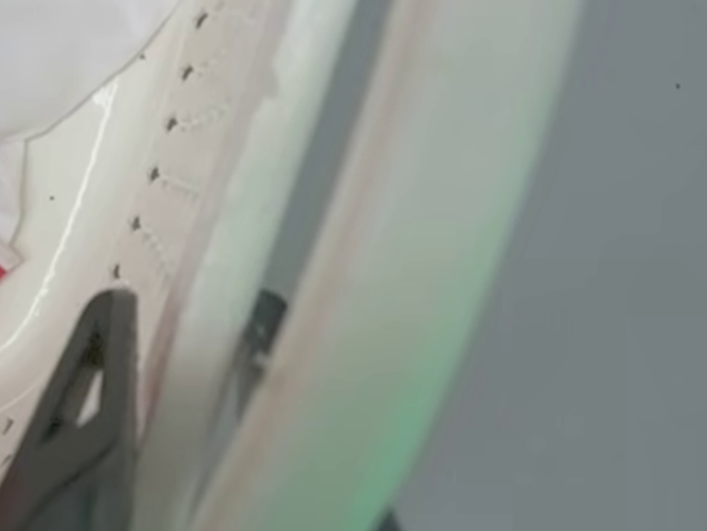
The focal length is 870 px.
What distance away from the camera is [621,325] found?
42.9cm

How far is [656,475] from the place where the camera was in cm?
43.7

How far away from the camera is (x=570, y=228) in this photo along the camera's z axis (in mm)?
420

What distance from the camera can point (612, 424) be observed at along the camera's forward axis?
43.1 centimetres

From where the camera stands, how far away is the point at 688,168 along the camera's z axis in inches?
16.95

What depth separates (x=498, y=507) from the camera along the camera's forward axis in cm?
42.0

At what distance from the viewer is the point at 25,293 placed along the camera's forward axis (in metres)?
0.238

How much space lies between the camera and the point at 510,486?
0.421 metres

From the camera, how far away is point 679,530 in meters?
0.442
